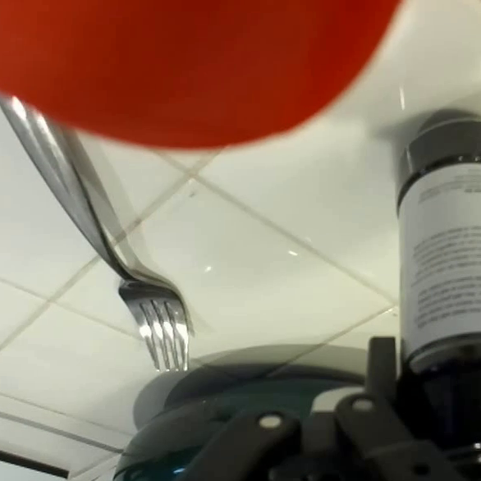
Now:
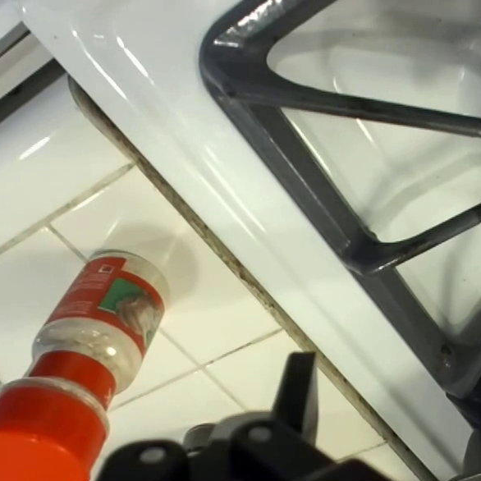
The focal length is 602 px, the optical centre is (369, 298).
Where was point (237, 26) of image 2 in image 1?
out of view
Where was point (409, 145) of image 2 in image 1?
out of view
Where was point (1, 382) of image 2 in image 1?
hidden
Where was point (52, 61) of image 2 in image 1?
out of view
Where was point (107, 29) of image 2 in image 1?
out of view
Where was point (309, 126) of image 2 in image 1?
out of view
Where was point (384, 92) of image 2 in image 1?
out of view
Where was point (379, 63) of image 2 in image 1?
out of view
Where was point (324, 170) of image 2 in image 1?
out of view
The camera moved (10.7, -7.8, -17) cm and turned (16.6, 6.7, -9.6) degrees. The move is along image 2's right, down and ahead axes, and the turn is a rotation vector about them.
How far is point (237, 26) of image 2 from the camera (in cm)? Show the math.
In image 1: out of view, so can't triangulate
Depth: about 23.5 cm
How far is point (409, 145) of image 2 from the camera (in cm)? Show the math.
In image 1: out of view, so can't triangulate
Depth: about 29.2 cm
